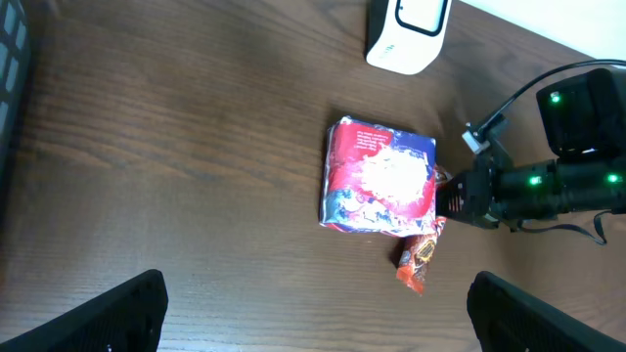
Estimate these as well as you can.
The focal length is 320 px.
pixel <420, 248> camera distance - 38.8 cm
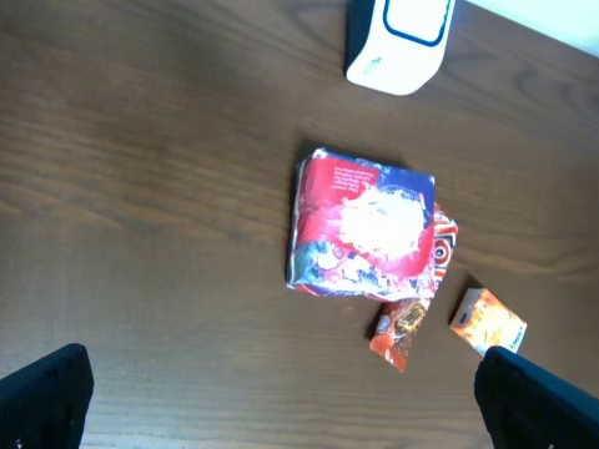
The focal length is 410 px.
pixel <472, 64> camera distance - 52.2 cm
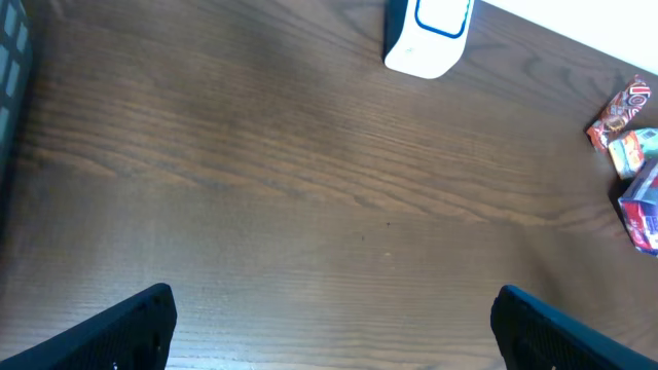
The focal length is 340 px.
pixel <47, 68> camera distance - 29.9 cm
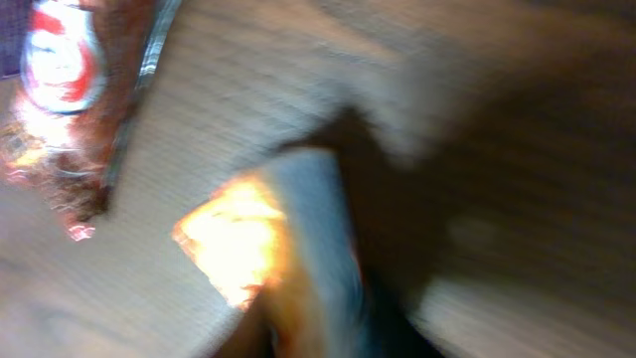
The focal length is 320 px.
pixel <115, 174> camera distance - 13.3 cm
